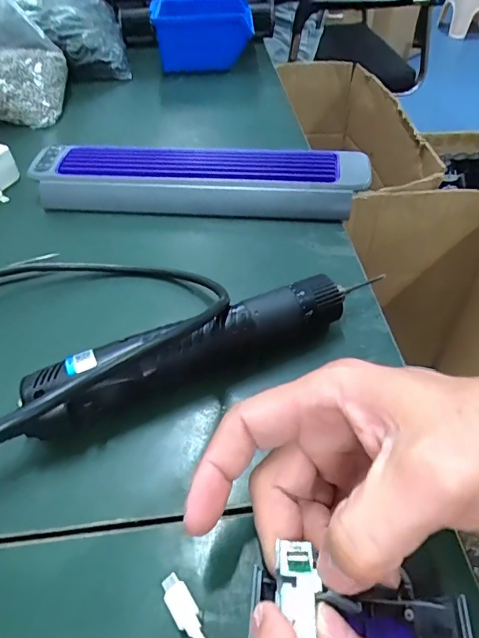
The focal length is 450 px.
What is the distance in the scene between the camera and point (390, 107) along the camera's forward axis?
1041 millimetres

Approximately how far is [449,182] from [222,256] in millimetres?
1154

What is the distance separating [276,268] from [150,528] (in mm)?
218

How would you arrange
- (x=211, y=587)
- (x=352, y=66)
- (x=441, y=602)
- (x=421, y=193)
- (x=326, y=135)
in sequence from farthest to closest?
1. (x=326, y=135)
2. (x=352, y=66)
3. (x=421, y=193)
4. (x=211, y=587)
5. (x=441, y=602)

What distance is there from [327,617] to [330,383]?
0.265 feet

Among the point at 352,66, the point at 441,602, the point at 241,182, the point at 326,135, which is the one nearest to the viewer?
the point at 441,602

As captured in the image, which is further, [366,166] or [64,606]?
[366,166]

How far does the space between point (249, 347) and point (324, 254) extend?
0.409ft

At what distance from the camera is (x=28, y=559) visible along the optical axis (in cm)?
21.7

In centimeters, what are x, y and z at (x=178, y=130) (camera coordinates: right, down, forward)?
(-8.1, -25.0, 60.2)

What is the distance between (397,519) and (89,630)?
5.88 inches

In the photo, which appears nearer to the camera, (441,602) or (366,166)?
(441,602)

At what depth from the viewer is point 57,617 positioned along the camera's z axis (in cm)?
20.2

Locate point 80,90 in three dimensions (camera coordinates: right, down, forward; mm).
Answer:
(-213, -305, 605)

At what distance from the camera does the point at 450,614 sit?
18.3 centimetres

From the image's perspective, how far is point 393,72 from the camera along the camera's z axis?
133.9 centimetres

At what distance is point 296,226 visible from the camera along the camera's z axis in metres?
0.384

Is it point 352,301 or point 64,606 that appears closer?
point 64,606

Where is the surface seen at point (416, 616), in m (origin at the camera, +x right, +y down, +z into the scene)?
(0.073, 0.122, 0.185)

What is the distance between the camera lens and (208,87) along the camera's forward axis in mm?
584

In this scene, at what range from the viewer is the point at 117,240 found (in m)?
0.388

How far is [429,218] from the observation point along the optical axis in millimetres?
816
